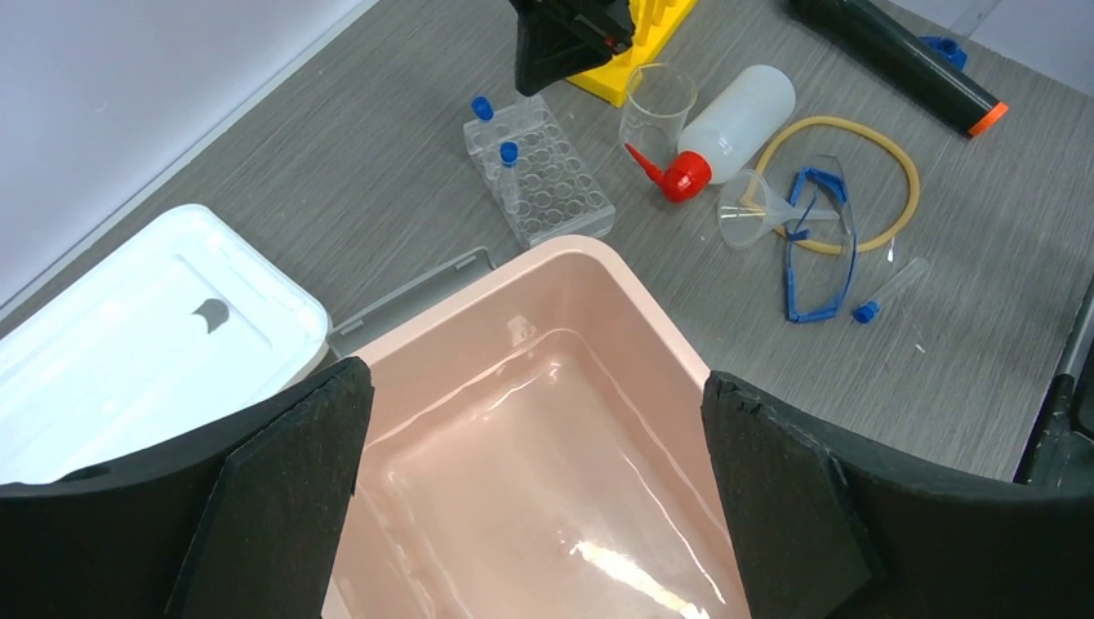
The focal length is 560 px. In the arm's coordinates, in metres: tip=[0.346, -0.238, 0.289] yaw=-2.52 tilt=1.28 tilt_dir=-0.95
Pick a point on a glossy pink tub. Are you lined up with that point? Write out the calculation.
Glossy pink tub: pixel (537, 508)
Spot straight below the gripper: (539, 488)
Gap right in the image ≈ -0.002 m
Gap up in the image ≈ -0.013 m
Image right, in the arm's axes = (cos(yaw), sin(yaw)) = (cos(-2.52), sin(-2.52)) = (-0.813, -0.582)
Image up, in the arm's axes = (-sin(yaw), cos(yaw)) = (0.582, -0.813)
Move = gap right × image right + gap up × image up = -0.002 × (-0.813, -0.582) + (-0.013) × (0.582, -0.813) = (-0.006, 0.012) m
New position = tip + move = (0.346, -0.238) + (-0.006, 0.012) = (0.340, -0.226) m
Length of the move = √((-0.006)² + 0.012²) = 0.013 m
Lined up (within 0.02 m)? 0.013 < 0.02, so yes
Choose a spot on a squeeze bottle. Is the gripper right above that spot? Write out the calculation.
Squeeze bottle: pixel (750, 110)
Spot straight below the gripper: (539, 488)
Gap right in the image ≈ 0.177 m
Gap up in the image ≈ 0.298 m
Image right, in the arm's axes = (cos(yaw), sin(yaw)) = (cos(-2.52), sin(-2.52)) = (-0.813, -0.582)
Image up, in the arm's axes = (-sin(yaw), cos(yaw)) = (0.582, -0.813)
Move = gap right × image right + gap up × image up = 0.177 × (-0.813, -0.582) + 0.298 × (0.582, -0.813) = (0.030, -0.345) m
New position = tip + move = (0.346, -0.238) + (0.030, -0.345) = (0.376, -0.583) m
Length of the move = √(0.030² + (-0.345)²) = 0.346 m
Lined up (within 0.02 m)? 0.346 ≥ 0.02, so no
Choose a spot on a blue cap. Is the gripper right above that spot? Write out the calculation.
Blue cap: pixel (867, 310)
Spot straight below the gripper: (539, 488)
Gap right in the image ≈ 0.263 m
Gap up in the image ≈ 0.135 m
Image right, in the arm's axes = (cos(yaw), sin(yaw)) = (cos(-2.52), sin(-2.52)) = (-0.813, -0.582)
Image up, in the arm's axes = (-sin(yaw), cos(yaw)) = (0.582, -0.813)
Move = gap right × image right + gap up × image up = 0.263 × (-0.813, -0.582) + 0.135 × (0.582, -0.813) = (-0.135, -0.263) m
New position = tip + move = (0.346, -0.238) + (-0.135, -0.263) = (0.211, -0.501) m
Length of the move = √((-0.135)² + (-0.263)²) = 0.296 m
Lined up (within 0.02 m)? 0.296 ≥ 0.02, so no
